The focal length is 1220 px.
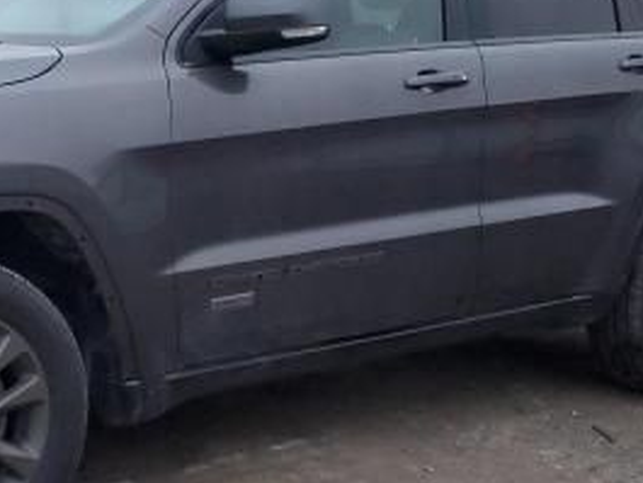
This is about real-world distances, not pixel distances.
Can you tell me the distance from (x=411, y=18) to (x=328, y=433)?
1451 millimetres

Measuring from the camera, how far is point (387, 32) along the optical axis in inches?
154

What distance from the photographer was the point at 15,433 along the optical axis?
311 centimetres

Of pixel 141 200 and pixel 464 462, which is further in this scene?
pixel 464 462

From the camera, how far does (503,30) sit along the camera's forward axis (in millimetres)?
4207

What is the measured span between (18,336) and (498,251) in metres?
1.74

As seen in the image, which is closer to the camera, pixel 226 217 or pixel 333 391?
pixel 226 217

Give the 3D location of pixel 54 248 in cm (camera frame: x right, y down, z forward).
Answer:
(-71, 2, 320)

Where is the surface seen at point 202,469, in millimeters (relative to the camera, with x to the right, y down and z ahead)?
(-384, 739, 3933)

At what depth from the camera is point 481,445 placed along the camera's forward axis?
431 cm

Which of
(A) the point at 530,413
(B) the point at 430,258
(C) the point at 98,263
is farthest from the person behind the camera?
(A) the point at 530,413

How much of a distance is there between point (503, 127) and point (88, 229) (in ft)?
5.14

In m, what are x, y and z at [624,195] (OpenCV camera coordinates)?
(1.06, -0.16, 4.51)

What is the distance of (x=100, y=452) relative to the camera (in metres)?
4.09

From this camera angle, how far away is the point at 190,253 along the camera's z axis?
3.36 metres

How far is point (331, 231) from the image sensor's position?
3.66 meters

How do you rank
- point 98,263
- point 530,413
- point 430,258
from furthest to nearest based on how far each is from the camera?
1. point 530,413
2. point 430,258
3. point 98,263

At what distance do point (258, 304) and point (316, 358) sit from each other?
0.31m

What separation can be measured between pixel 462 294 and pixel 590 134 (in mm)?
785

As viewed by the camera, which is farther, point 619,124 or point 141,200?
point 619,124

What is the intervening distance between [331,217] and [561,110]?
1062 mm

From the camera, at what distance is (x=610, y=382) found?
500cm

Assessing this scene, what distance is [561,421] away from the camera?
15.1 ft
